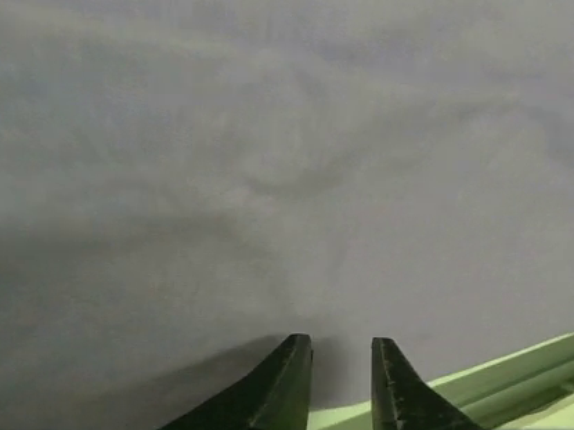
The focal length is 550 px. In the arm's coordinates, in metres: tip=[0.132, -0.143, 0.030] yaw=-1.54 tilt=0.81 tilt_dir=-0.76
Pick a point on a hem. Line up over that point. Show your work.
Hem: pixel (508, 346)
Spot straight below the gripper: (303, 325)
Error right in the image: about 0.098 m
Error up in the image: about -0.036 m
Image right, in the arm's axes = (cos(yaw), sin(yaw)) = (cos(-1.54), sin(-1.54)) = (0.031, -1.000)
Image up, in the arm's axes = (-sin(yaw), cos(yaw)) = (1.000, 0.031)
Move = error right * image right + error up * image up = 0.098 * (0.031, -1.000) + (-0.036) * (1.000, 0.031) = (-0.033, -0.099) m
Goal = tip + move = (0.132, -0.143) + (-0.033, -0.099) = (0.099, -0.242) m
Length of the move = sqrt((-0.033)^2 + (-0.099)^2) = 0.104 m
Lined up before the move (within 0.02 m)? 0.104 >= 0.02, so no
